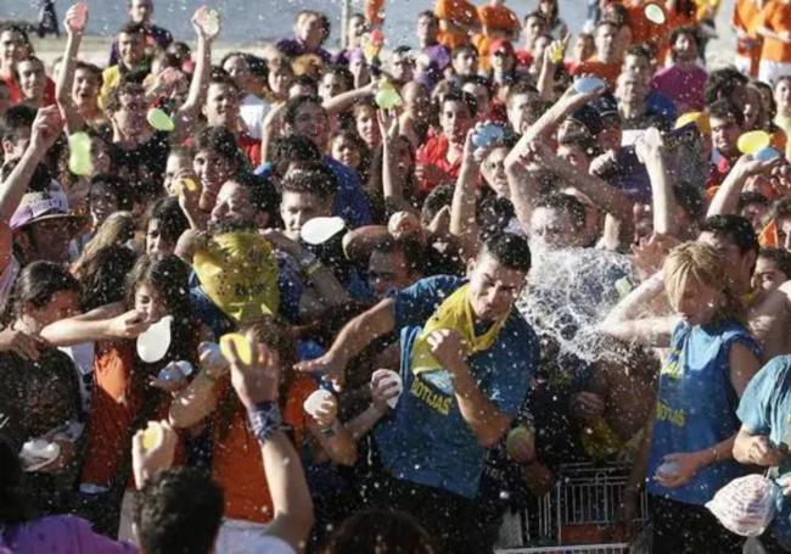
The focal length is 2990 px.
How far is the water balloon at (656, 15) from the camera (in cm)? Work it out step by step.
Endpoints: (643, 14), (665, 14)
Physical size ≈ 16.5 cm
Size in pixels = 665 - 643 = 22 px
Distance = focal length · physical size / size in pixels = 2990 · 16.5 / 22 = 2242.5 cm
